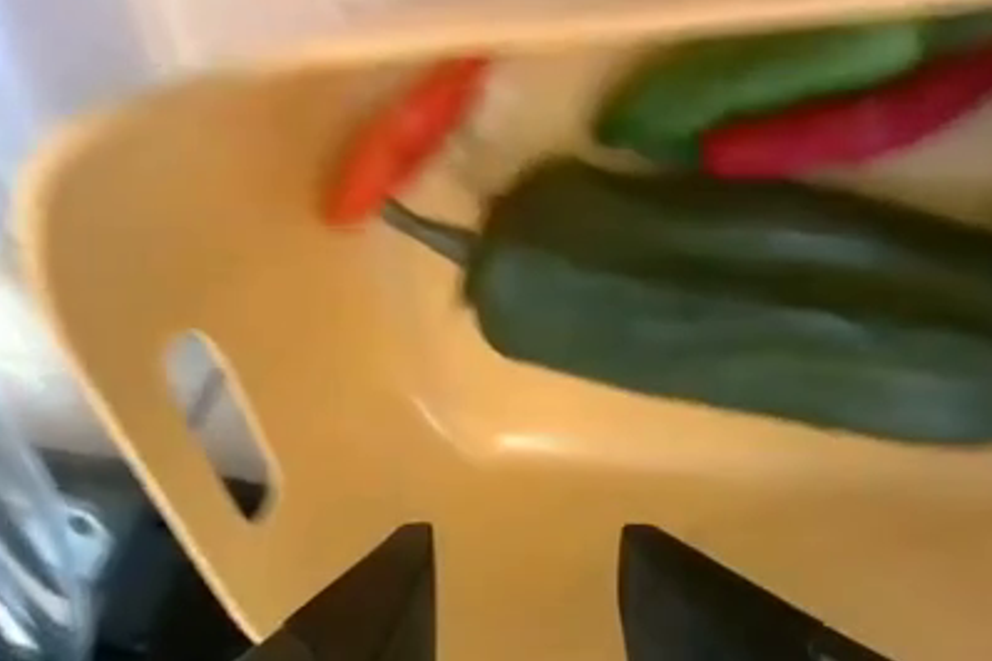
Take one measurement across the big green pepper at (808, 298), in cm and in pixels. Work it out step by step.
Physical size ~ 4.2 cm
Edges: (787, 419), (829, 189)
Size in the image = sqrt((829 - 787)**2 + (419 - 189)**2) = 234 px
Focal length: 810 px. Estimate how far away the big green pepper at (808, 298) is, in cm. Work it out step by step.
Distance from the camera = focal length * physical size / size in the image = 810 * 4.2 / 234 = 14.5 cm
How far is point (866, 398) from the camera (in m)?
0.143
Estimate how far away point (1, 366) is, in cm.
27.5
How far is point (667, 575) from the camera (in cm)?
8.9
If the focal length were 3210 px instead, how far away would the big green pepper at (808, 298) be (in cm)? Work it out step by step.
Distance from the camera = focal length * physical size / size in the image = 3210 * 4.2 / 234 = 57.6 cm
